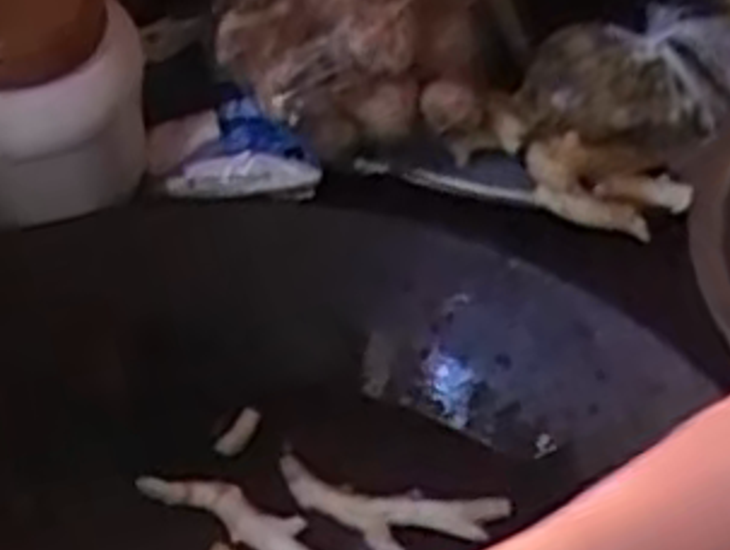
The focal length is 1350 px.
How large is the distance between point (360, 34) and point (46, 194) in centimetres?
20.7

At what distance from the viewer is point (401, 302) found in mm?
823

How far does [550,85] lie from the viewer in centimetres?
82.1

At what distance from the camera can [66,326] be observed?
2.589ft

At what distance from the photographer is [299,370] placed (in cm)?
80.9

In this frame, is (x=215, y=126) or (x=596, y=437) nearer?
(x=596, y=437)

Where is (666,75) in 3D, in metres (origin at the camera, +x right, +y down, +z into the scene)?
(0.174, -0.115, 0.807)

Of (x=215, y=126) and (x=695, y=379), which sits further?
(x=215, y=126)

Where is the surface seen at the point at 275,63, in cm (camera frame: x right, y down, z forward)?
(-5.3, -12.4, 79.8)

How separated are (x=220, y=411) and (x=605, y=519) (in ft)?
1.55

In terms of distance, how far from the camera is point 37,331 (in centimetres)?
78.4

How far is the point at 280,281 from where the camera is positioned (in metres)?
0.82

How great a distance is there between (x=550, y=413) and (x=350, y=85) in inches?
8.82

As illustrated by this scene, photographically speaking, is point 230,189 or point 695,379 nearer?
point 695,379

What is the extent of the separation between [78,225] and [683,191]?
36.3cm

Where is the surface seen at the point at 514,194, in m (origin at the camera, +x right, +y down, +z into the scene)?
(0.092, -0.050, 0.846)

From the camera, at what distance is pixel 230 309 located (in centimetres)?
81.1

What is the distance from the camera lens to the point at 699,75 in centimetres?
81.3

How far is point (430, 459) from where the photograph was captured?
2.548 ft

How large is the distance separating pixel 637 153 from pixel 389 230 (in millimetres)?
152

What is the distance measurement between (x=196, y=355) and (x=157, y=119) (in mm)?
168
